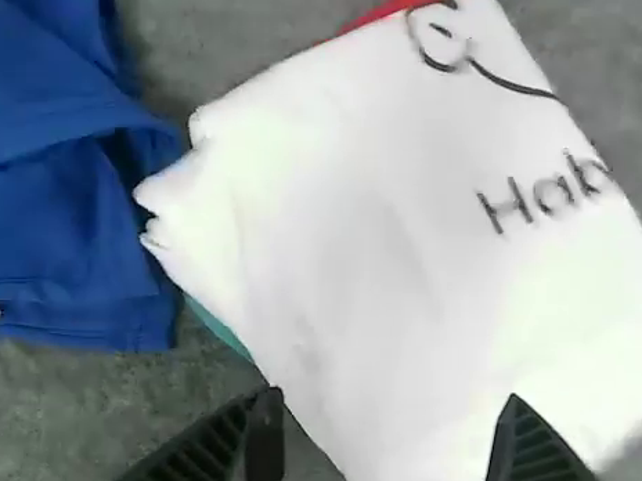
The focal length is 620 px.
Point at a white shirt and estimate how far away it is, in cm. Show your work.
Pixel: (425, 290)
Opposite edges: (266, 378), (599, 157)
Apparent size = sqrt((599 - 266)^2 + (378 - 157)^2) = 400 px
Actual size ≈ 14.7 cm
Distance = focal length * actual size / apparent size = 620 * 14.7 / 400 = 22.8 cm
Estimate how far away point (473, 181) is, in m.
0.230
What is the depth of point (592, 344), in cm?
22.8
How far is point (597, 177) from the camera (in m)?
0.231
